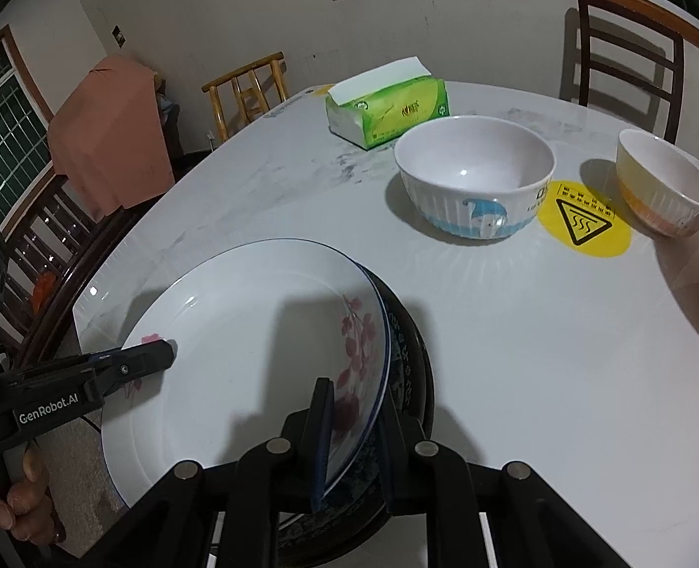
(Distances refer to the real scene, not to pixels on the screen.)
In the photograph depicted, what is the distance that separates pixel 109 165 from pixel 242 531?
214.9 cm

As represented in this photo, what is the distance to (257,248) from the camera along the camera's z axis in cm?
17.8

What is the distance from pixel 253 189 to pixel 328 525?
351 millimetres

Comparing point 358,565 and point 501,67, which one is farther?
point 501,67

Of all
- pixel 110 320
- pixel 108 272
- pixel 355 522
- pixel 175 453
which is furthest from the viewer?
pixel 108 272

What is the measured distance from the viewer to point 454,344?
6.55 inches

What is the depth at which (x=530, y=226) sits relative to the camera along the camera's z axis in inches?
8.02

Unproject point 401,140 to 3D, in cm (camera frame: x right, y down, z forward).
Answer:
(3.7, -10.6, 20.3)

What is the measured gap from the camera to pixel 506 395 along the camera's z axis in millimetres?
139

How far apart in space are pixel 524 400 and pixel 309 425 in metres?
0.119

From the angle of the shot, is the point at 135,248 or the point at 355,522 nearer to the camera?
the point at 355,522

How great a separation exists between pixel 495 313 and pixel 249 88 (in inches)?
56.24

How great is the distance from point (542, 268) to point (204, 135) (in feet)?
7.610

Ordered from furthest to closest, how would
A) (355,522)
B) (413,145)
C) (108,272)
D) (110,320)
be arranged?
1. (108,272)
2. (110,320)
3. (413,145)
4. (355,522)

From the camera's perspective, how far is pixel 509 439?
4.89 inches

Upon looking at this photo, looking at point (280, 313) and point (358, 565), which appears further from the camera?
point (280, 313)

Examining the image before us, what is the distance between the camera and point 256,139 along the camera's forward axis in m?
0.474

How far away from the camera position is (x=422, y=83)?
0.299 m

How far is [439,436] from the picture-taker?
13.7cm

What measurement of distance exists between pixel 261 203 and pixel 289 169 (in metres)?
0.065

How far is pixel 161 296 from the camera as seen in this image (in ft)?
0.578

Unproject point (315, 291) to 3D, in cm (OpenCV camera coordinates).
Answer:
(-1.8, 0.4, 16.2)

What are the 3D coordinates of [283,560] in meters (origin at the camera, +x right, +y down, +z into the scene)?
(-0.031, 0.125, 0.093)
